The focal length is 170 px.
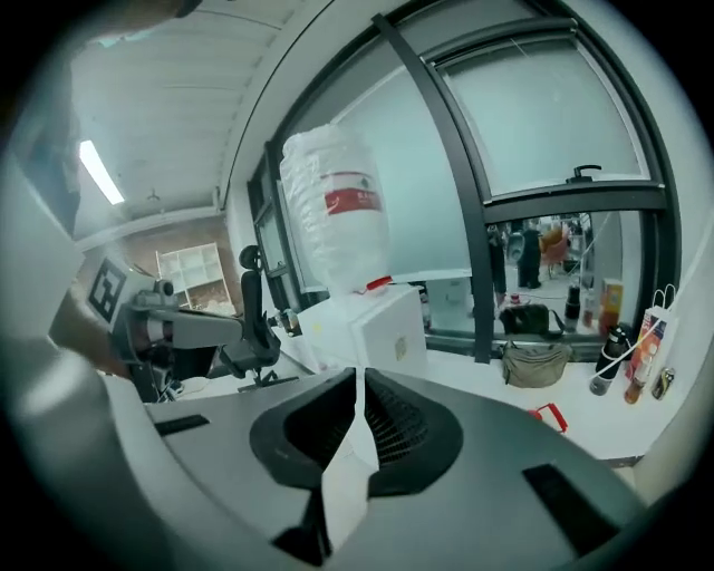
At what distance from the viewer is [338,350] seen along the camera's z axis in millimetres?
404

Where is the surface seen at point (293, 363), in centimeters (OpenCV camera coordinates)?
(-76.7, 88.1, 177.1)

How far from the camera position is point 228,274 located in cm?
273.8

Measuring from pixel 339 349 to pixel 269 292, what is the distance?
97.91 inches

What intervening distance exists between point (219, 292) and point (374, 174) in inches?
134.82

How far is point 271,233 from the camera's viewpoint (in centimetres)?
206.3

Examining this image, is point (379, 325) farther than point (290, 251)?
No

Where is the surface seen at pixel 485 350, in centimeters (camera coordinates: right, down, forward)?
(58.3, 29.9, 65.2)

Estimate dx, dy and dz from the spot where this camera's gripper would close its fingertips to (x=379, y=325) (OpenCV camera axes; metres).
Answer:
(0.050, 0.033, 0.264)

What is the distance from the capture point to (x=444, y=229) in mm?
732

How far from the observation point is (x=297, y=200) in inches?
15.72

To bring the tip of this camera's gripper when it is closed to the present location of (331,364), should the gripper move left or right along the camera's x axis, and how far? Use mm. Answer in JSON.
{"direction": "left", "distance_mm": 76}

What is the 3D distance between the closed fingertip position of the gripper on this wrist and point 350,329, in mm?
242

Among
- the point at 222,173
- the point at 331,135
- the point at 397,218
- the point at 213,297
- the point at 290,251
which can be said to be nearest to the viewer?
the point at 331,135

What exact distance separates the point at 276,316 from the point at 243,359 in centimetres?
104.3

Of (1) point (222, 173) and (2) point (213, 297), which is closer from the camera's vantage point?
(1) point (222, 173)

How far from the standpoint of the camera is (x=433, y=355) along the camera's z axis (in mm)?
846

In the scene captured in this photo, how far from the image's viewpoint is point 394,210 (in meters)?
0.876

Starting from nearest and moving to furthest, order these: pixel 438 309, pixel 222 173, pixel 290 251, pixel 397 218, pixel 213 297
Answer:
pixel 397 218 → pixel 438 309 → pixel 290 251 → pixel 222 173 → pixel 213 297

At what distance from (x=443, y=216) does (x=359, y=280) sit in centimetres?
57.4

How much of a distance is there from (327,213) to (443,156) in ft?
2.179

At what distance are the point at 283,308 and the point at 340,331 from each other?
2.469m

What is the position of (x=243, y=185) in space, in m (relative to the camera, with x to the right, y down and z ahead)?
(-1.856, -1.606, 2.125)

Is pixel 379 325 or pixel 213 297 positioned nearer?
pixel 379 325

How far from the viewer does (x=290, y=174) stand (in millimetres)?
378

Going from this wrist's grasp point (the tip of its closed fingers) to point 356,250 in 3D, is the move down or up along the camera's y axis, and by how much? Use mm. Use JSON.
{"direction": "up", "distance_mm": 142}

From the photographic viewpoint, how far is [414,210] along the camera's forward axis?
0.801m
